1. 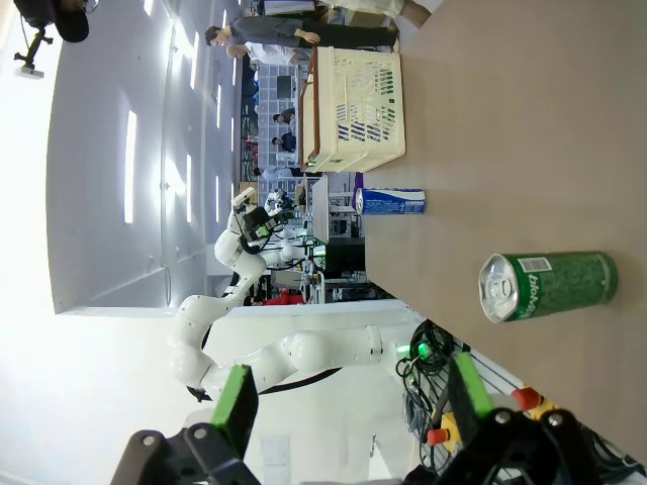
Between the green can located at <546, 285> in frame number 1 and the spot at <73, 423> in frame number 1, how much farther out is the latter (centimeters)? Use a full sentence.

Seen from the camera, the spot at <73, 423> in frame number 1 lies further off than the green can located at <546, 285> in frame number 1 by about 116 cm.

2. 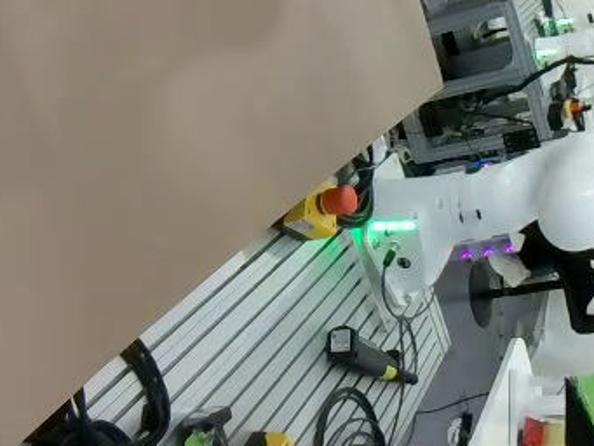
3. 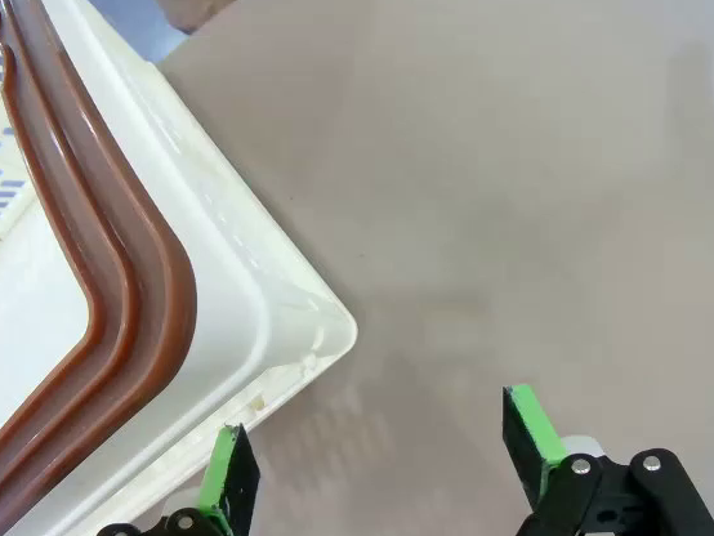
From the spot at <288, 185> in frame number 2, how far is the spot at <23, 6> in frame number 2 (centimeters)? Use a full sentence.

The straight-line distance between the spot at <288, 185> in frame number 2 and the spot at <23, 6> in frame number 2 is 32 cm.

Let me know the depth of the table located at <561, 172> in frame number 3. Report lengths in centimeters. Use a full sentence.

The z-distance from the camera to the table located at <561, 172> in frame number 3 is 26 cm.

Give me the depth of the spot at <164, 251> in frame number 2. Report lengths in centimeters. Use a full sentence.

The distance between the lens and the spot at <164, 251> in frame number 2 is 50 cm.

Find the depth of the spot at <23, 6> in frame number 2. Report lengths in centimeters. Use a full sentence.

The spot at <23, 6> in frame number 2 lies at roughly 40 cm from the camera.

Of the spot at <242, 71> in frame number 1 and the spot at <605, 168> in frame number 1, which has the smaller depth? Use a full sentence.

Weighing the spot at <242, 71> in frame number 1 against the spot at <605, 168> in frame number 1 for camera distance, the nearer is the spot at <605, 168> in frame number 1.

